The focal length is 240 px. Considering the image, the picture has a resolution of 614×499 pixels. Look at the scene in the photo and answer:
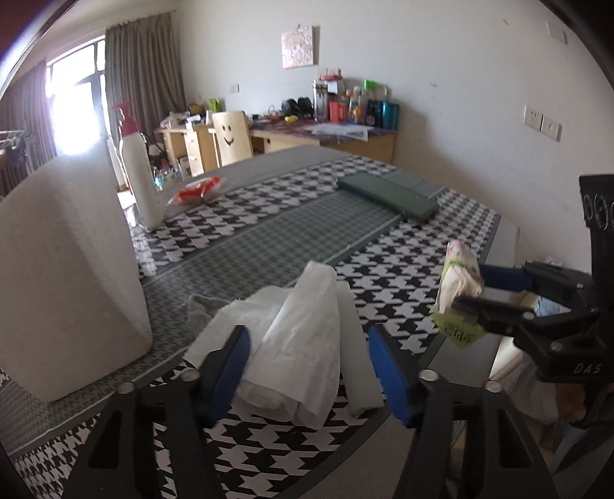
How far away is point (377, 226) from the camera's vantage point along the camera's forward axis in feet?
0.943

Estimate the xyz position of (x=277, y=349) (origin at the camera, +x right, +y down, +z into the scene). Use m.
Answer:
(-0.015, 0.040, 0.110)

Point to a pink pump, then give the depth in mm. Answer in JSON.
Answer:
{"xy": [140, 177], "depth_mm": 244}

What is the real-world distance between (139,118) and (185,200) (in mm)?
3494

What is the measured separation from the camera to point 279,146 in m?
0.859

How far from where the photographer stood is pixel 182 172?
2100 mm

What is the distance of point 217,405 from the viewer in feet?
0.214

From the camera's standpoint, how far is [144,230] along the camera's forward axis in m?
0.297

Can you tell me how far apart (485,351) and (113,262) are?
30.6cm

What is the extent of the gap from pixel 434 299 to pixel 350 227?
134mm

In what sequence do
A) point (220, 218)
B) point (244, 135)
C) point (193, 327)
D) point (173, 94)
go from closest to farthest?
1. point (193, 327)
2. point (220, 218)
3. point (244, 135)
4. point (173, 94)

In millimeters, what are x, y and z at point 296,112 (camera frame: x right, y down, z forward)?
(-68, -875, 1126)

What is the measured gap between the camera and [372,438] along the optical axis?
0.375 feet

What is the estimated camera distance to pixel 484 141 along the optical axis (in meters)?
0.705

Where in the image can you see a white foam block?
(69, 280)

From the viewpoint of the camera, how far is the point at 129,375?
0.446 ft

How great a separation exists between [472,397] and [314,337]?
8.4cm

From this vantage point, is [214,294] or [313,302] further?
[214,294]

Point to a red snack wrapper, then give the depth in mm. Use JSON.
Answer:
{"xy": [195, 189], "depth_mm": 339}

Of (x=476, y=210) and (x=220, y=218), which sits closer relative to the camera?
(x=220, y=218)
